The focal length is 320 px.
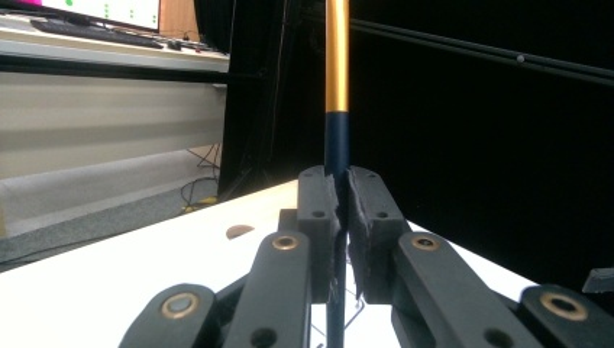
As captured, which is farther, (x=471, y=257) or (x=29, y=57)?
(x=29, y=57)

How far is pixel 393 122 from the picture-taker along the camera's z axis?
47.81 inches

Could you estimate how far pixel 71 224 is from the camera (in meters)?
1.348

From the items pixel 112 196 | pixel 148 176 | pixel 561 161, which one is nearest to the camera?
pixel 561 161

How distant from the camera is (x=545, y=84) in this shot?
0.931 meters

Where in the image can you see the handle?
(336,93)

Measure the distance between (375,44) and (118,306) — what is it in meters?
1.192

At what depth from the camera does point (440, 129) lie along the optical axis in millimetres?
1118

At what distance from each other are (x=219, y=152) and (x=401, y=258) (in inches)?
82.20

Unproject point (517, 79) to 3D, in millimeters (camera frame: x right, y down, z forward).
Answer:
(651, -294, 965)

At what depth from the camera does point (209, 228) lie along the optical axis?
44.4cm

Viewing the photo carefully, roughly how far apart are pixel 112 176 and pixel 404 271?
185.9cm

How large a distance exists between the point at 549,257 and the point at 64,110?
177.4cm

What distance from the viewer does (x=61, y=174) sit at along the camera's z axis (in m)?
1.477

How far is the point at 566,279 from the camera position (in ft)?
3.238

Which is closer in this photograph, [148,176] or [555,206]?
[555,206]

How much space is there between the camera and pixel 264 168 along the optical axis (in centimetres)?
149.9

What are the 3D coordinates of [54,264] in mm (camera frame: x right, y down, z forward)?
(-265, 95, 327)
